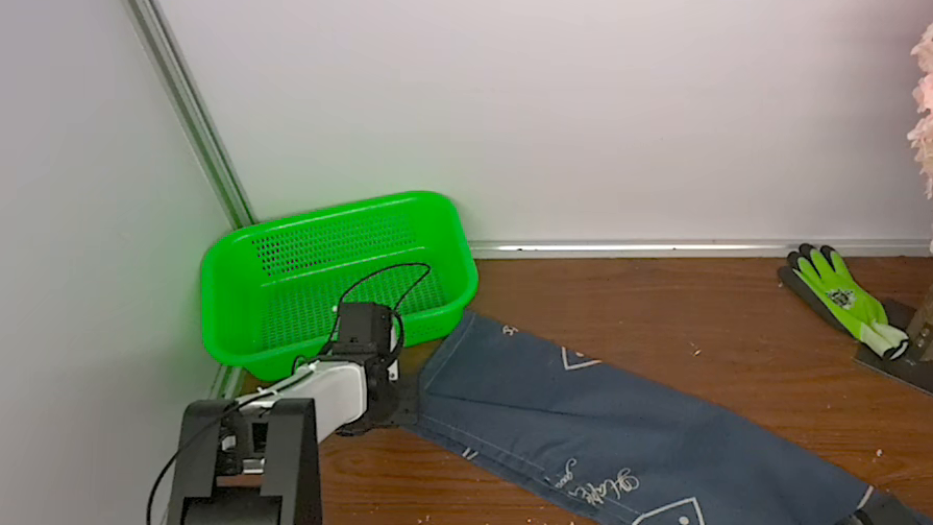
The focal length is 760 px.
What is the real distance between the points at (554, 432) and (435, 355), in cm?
22.5
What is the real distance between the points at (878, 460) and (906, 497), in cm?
5.6
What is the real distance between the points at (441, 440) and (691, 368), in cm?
36.7
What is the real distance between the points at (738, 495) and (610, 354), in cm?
27.9
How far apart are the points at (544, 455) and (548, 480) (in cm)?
3.4
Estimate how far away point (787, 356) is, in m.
1.095
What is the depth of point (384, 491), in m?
0.986
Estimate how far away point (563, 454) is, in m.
0.979
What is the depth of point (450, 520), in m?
0.945
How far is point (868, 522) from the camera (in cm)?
67.0
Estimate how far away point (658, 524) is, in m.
0.917
